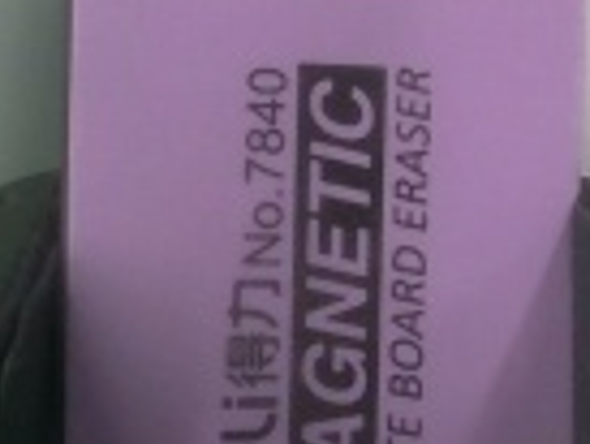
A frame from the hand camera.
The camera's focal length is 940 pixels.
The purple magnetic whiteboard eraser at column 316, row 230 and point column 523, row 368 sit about 0.023 metres from each other.
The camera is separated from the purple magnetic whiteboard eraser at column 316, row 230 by 0.080 metres.
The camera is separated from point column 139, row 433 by 0.077 metres.
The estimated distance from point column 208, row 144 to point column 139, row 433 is 0.025 metres.
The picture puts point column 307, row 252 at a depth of 0.079 metres.
